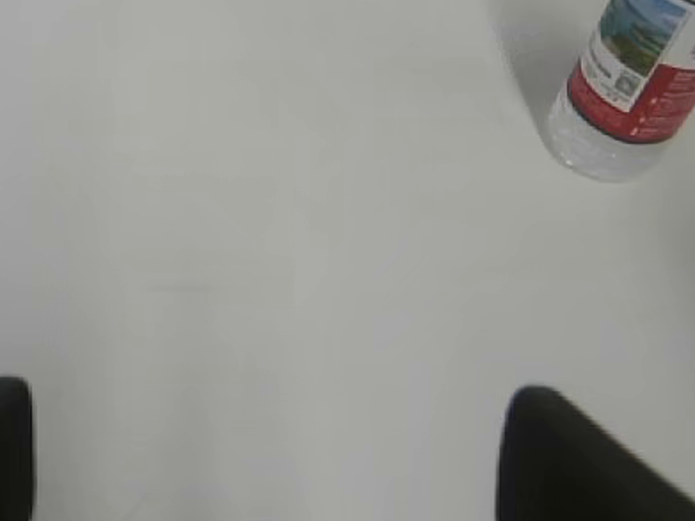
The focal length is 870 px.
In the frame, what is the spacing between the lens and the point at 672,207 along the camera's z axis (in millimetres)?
489

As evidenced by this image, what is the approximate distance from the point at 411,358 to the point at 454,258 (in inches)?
2.51

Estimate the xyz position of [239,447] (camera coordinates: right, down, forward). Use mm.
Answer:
(-45, 77, 367)

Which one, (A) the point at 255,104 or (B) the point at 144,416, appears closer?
(B) the point at 144,416

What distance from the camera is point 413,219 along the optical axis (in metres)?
0.454

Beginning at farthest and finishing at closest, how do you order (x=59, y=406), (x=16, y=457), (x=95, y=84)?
(x=95, y=84) > (x=59, y=406) > (x=16, y=457)

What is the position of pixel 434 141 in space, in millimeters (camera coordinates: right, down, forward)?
(49, -67, 490)

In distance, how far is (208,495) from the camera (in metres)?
0.352

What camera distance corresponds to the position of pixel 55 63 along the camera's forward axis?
0.480m

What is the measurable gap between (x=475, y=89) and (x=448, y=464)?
0.237 meters

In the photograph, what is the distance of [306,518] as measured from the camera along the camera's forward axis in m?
0.354

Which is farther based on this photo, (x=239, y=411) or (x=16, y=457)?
(x=239, y=411)

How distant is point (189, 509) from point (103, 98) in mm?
234

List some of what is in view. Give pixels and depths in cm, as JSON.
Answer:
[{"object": "label", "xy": [651, 56], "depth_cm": 40.7}]

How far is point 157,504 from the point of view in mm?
347

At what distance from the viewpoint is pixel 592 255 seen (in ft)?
1.506

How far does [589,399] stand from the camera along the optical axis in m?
0.408

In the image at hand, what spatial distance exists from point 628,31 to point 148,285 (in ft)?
0.822
